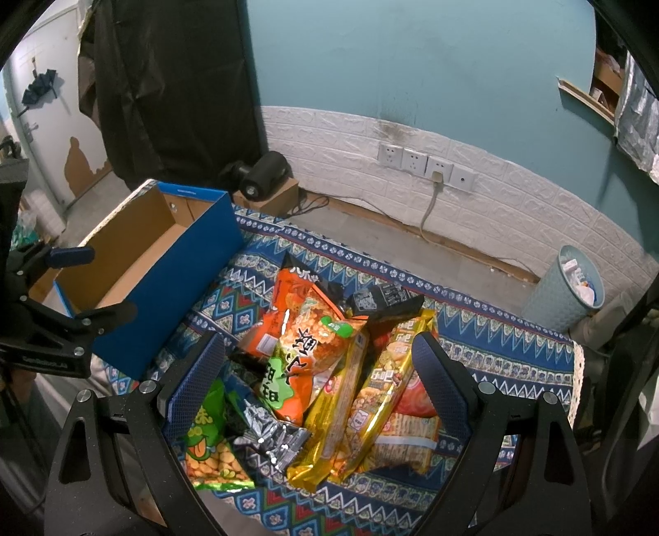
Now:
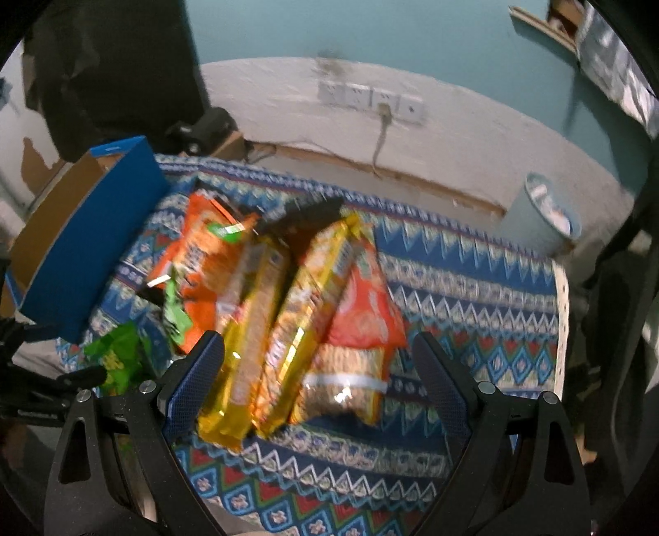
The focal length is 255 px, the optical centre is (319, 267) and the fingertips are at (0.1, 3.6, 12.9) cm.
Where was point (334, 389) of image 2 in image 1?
[400, 447]
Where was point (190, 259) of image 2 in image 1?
[302, 345]
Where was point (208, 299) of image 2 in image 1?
[309, 374]
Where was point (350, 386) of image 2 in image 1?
[412, 445]
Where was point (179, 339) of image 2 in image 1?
[276, 404]
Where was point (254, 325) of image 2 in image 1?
[343, 397]
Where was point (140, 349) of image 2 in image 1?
[225, 404]
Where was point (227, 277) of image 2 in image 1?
[332, 361]
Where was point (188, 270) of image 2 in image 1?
[300, 354]
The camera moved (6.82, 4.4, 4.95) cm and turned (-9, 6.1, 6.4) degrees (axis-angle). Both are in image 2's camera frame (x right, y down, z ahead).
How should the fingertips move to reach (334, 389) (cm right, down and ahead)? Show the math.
In image 1: (400, 447)
Lens distortion: too large to triangulate
Depth by eye: about 19.2 cm
Right of the camera: about 1.2 cm
Down from the camera: about 10.1 cm
Offset = (right, down, depth) - fingertips = (1.2, 10.1, 19.2) - (0.1, 3.6, 12.9) = (1.1, 6.5, 6.3) cm
Would closing now pinch that exact spot? no
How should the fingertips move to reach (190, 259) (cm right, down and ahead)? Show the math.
In image 1: (302, 345)
Lens distortion: too large to triangulate
Depth by eye: about 18.3 cm
Right of the camera: about -10.2 cm
Down from the camera: about -0.6 cm
Offset = (right, down, depth) - fingertips = (-10.2, -0.6, 18.3) - (0.1, 3.6, 12.9) = (-10.3, -4.2, 5.4) cm
Would closing now pinch that exact spot? no
